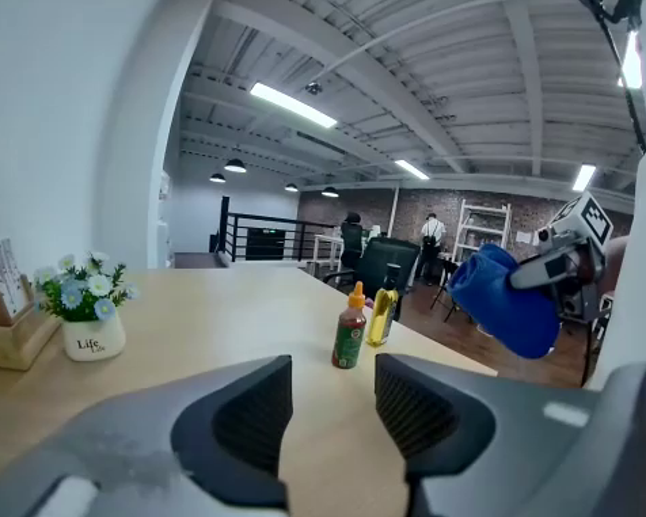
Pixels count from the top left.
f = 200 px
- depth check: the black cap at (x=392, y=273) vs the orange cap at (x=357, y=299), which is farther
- The black cap
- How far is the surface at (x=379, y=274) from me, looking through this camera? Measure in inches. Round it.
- About 63 in
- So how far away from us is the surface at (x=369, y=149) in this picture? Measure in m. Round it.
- About 4.17 m
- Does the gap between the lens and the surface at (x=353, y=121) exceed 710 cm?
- No
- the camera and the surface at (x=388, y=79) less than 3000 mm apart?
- Yes
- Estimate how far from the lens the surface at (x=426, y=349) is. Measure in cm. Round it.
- About 50 cm
